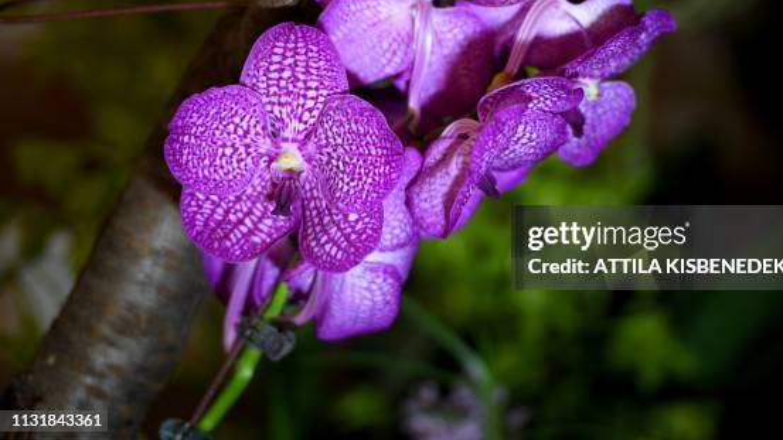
The width of the green flower stem seen at (242, 367) is 8 mm.
The straight-line distance between the orchid bloom cluster seen at (412, 118) and the green flower stem seen at (242, 367) is 114 mm.
The span of the purple orchid flower seen at (283, 156) from edge to edge is 75 mm.
Measured from the camera, the black plastic clip seen at (266, 337) is 459 mm away.
The span of the black plastic clip seen at (266, 337) along its longest direction is 21 mm.
